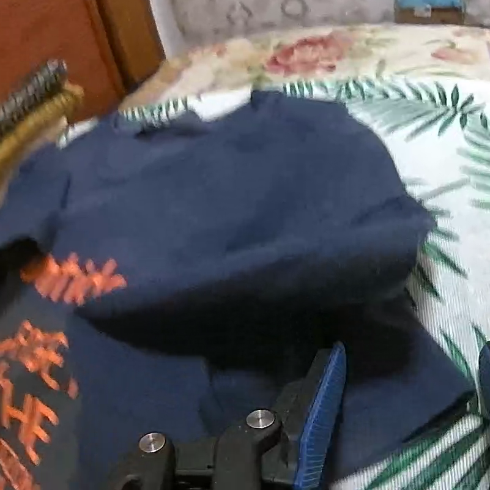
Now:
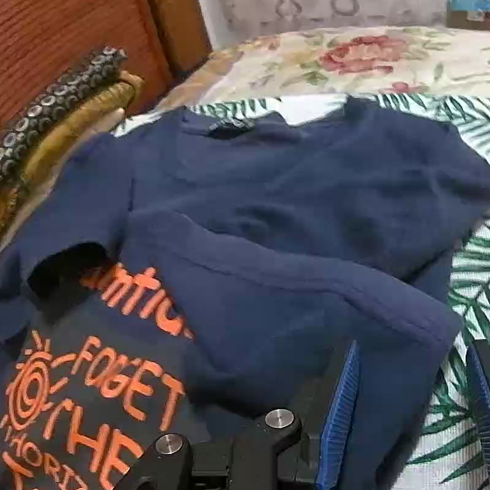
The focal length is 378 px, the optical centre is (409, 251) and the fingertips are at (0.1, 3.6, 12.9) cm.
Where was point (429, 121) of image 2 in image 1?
[325, 104]
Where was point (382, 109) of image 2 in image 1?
[286, 98]
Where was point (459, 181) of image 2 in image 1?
[344, 157]
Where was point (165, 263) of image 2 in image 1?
[91, 253]
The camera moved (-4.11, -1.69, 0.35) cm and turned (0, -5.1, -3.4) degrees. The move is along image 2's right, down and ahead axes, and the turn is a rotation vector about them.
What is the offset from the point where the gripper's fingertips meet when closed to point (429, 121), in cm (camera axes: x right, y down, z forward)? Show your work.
In image 1: (325, 104)
Lens distortion: too large to triangulate
Depth ~ 22.2 cm
Right of the camera ~ 1.2 cm
Down from the camera ~ -8.0 cm
From the fingertips = (right, down, depth) - fingertips = (1.2, -8.0, 22.2) - (0.1, 3.6, 12.9) = (1.1, -11.6, 9.3) cm
Would closing now pinch that exact spot? no
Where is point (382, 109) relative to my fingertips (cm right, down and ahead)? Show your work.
In image 1: (286, 98)
Lens distortion: too large to triangulate
Depth ~ 23.7 cm
Right of the camera ~ -1.8 cm
Down from the camera ~ -9.4 cm
From the fingertips = (right, down, depth) - fingertips = (-1.8, -9.4, 23.7) - (0.1, 3.6, 12.9) = (-1.9, -13.0, 10.8) cm
Would closing now pinch that exact spot? no
